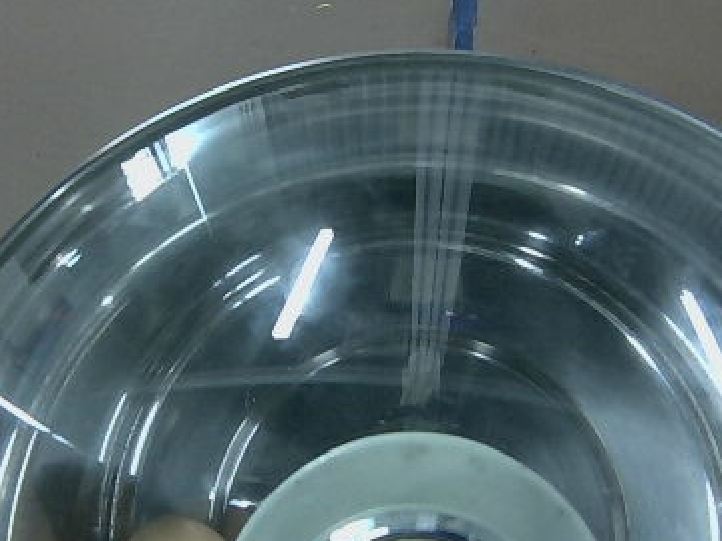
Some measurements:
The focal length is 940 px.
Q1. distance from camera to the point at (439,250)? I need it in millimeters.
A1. about 271 mm

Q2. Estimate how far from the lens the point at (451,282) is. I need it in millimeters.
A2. about 280 mm

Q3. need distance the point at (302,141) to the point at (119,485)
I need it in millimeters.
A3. about 117 mm

